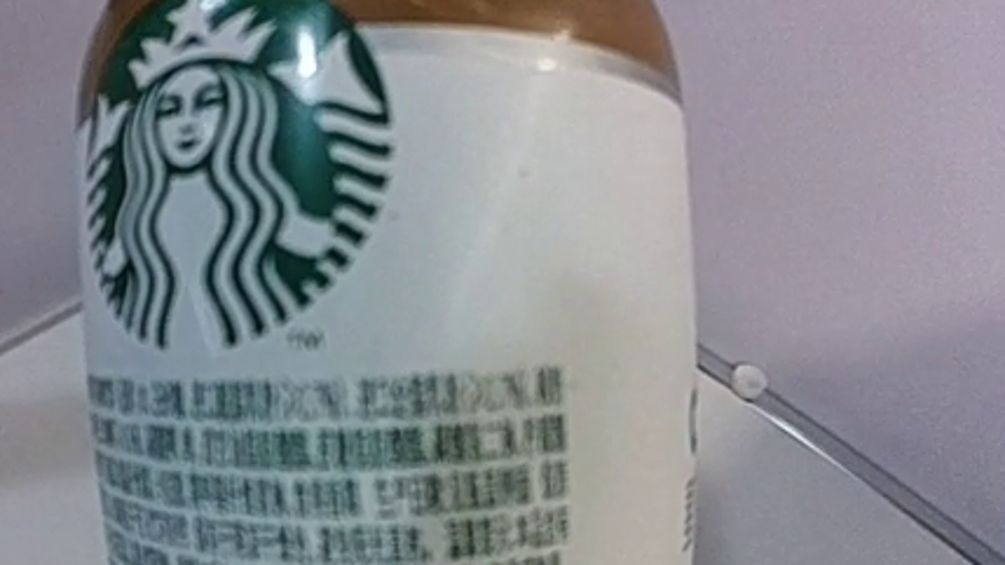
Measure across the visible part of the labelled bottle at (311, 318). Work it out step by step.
Physical size ≈ 4.4 cm
Endpoints: (86, 324), (693, 310)
Apparent size = sqrt((693 - 86)^2 + (324 - 310)^2) = 607 px
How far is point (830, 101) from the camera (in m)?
0.50
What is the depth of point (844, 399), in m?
0.60
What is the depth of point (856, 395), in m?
0.59
